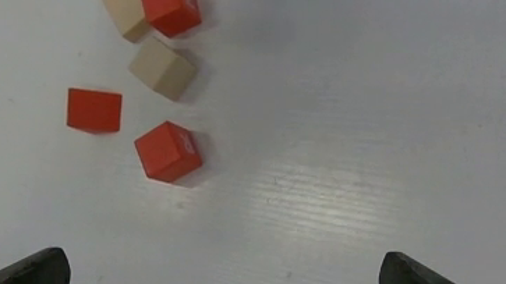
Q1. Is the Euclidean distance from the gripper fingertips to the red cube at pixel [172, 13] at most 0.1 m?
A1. No

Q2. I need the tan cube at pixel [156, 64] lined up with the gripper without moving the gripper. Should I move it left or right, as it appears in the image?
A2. Right

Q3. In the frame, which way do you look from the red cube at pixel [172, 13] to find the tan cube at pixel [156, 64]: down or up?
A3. Down

